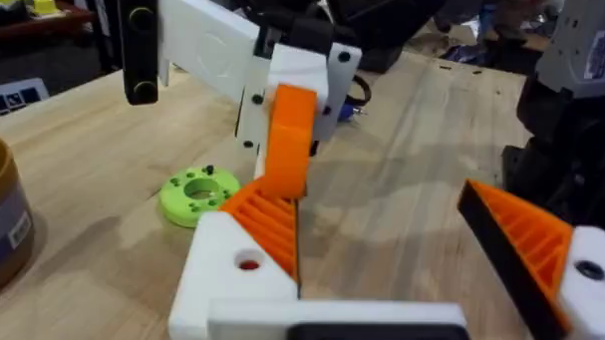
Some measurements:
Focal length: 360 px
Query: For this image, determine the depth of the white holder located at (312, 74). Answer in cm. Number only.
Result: 19.5
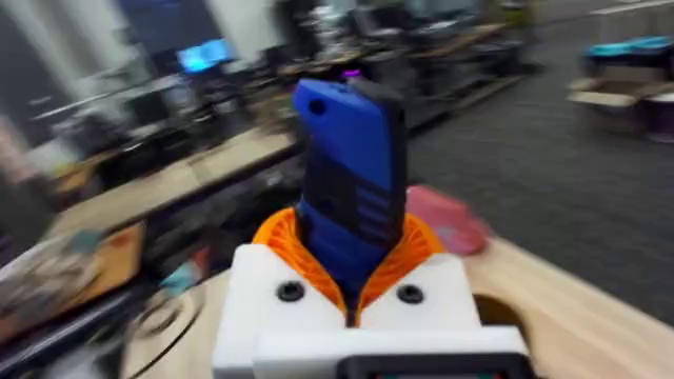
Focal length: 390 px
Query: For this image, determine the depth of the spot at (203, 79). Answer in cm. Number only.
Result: 445.4
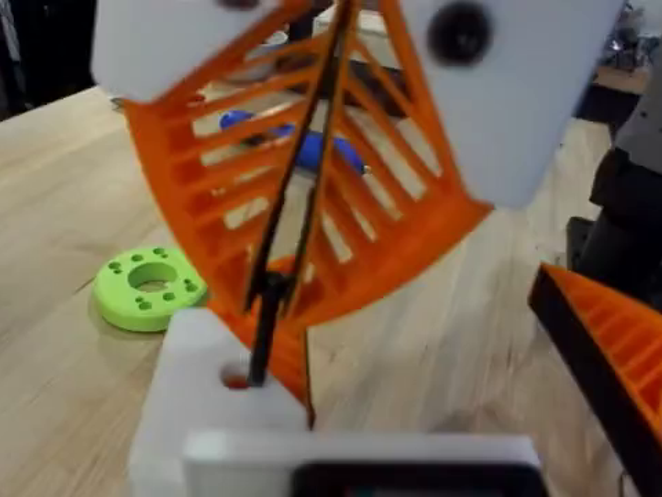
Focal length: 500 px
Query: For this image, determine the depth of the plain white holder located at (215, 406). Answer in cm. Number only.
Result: 10.3
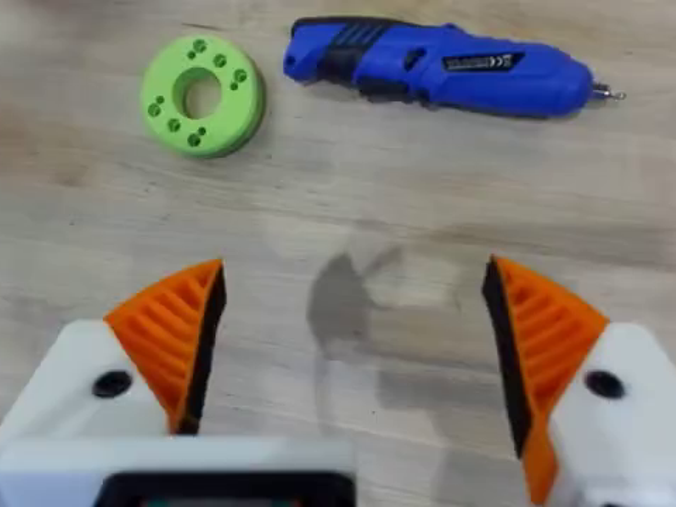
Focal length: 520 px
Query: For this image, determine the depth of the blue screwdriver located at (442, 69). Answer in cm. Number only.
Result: 32.8
